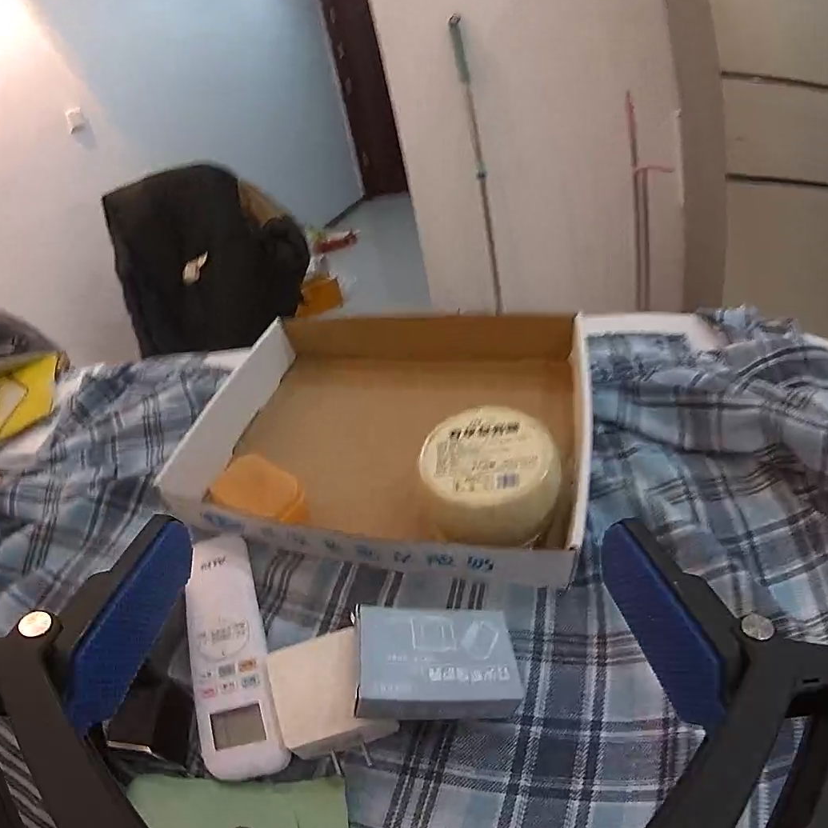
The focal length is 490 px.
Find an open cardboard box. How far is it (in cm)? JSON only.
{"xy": [315, 356], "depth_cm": 40.7}
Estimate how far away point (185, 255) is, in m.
1.405
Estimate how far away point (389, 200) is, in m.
4.161
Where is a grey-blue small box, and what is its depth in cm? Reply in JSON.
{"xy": [433, 654], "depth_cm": 16.6}
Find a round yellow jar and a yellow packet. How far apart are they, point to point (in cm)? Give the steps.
Round yellow jar: pixel (491, 477), depth ≈ 21.8 cm
Yellow packet: pixel (10, 393), depth ≈ 45.7 cm
Gap in the image plane ≈ 50.1 cm
Depth gap = 45.7 - 21.8 = 23.9 cm
Straight-line distance = √(gap in the image plane² + depth gap²) = √(50.1² + 23.9²) = 55.5 cm
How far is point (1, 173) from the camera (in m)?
1.244
